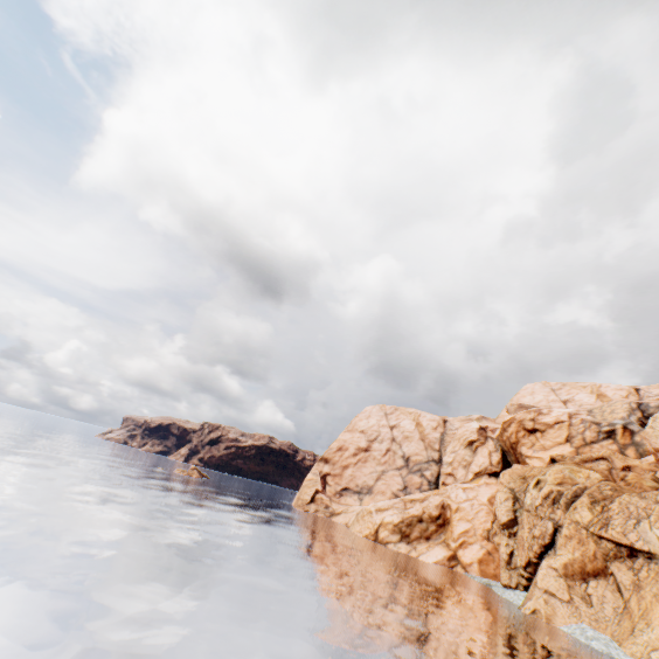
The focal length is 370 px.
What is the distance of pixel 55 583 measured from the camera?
1674 centimetres

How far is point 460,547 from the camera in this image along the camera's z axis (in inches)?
1951

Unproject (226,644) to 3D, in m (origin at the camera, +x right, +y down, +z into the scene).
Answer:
(-4.29, 13.07, 15.25)

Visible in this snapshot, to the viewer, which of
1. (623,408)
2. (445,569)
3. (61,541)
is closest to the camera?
(61,541)

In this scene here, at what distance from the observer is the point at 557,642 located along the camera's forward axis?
27.3 m

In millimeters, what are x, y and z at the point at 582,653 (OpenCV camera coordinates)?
(17657, 22746, 26013)

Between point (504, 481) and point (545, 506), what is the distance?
829 cm

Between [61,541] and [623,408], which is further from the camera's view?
[623,408]

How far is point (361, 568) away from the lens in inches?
1383

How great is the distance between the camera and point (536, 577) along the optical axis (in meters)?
35.7

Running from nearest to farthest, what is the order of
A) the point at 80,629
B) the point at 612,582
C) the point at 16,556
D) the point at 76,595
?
the point at 80,629, the point at 76,595, the point at 16,556, the point at 612,582

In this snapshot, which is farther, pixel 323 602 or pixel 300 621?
pixel 323 602

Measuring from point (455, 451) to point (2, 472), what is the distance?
6632cm

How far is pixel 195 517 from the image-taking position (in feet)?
131

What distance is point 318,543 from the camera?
42084 millimetres

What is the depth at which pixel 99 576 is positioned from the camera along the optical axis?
61.5 ft

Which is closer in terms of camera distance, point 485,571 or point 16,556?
point 16,556

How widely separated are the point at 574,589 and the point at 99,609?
38843 millimetres

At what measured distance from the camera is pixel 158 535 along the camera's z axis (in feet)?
94.9

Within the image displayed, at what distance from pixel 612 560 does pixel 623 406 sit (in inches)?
1280

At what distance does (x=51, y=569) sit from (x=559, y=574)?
4069 cm

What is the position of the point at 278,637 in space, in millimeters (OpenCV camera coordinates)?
(-2352, 14238, 17014)

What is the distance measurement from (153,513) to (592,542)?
42.5 metres
